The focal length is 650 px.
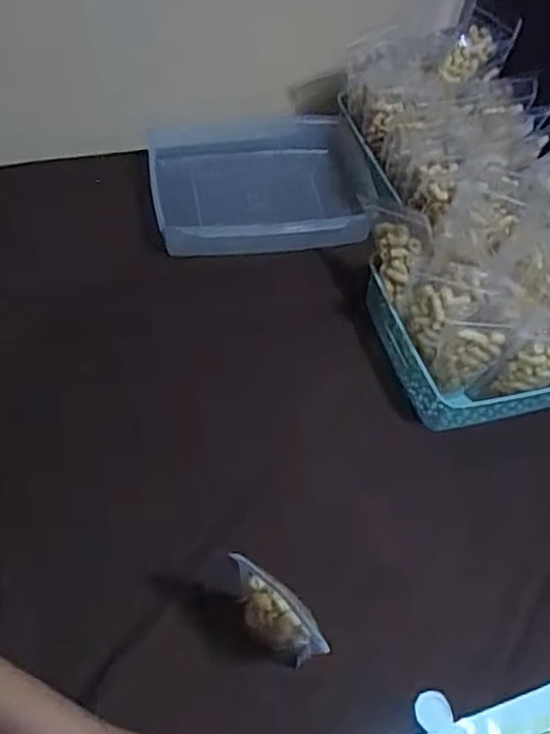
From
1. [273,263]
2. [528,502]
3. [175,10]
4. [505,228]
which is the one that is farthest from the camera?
[273,263]

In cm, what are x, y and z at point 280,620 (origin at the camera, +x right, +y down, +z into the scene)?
(0.4, 19.7, 51.0)

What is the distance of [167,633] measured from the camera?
0.580 metres

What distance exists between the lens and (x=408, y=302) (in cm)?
74.9

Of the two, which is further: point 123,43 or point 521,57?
point 521,57

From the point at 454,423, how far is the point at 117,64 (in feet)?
1.814

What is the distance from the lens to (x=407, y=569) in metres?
0.634

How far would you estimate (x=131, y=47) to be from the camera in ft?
2.237

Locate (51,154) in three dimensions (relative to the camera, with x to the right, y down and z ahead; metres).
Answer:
(-0.317, -0.301, 0.900)

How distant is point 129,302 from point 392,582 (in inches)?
17.64

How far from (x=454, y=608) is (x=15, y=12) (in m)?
0.713

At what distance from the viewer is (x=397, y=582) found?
62.7 centimetres

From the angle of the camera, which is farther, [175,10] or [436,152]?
[436,152]

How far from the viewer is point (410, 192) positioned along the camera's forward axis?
819 millimetres

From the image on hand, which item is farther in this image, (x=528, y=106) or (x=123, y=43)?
(x=528, y=106)

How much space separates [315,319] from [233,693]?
42.8 centimetres

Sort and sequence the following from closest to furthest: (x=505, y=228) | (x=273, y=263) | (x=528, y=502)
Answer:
(x=528, y=502) < (x=505, y=228) < (x=273, y=263)

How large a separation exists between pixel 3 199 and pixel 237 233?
1.276 ft

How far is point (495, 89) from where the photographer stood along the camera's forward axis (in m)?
0.886

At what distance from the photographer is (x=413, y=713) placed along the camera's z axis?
582mm

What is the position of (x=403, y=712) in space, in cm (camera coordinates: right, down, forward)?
(11.3, 30.3, 58.1)

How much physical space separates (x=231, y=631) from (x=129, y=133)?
0.649 m

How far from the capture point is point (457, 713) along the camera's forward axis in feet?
1.912
